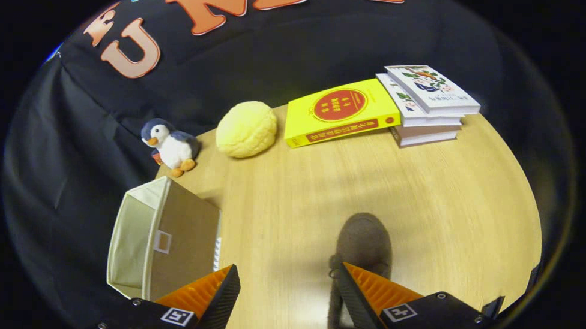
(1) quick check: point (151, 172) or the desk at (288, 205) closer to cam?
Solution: the desk at (288, 205)
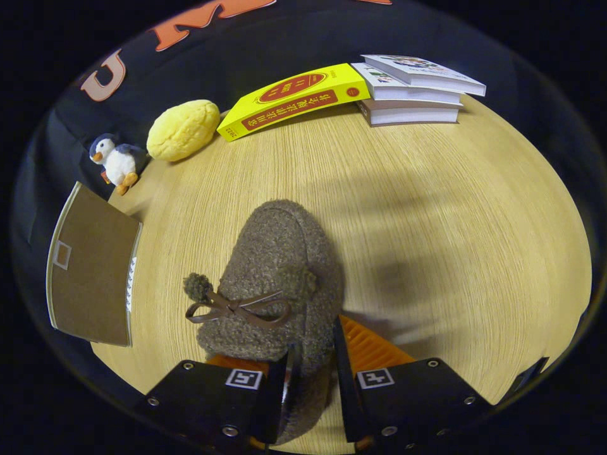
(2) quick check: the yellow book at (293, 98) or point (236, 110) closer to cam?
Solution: the yellow book at (293, 98)
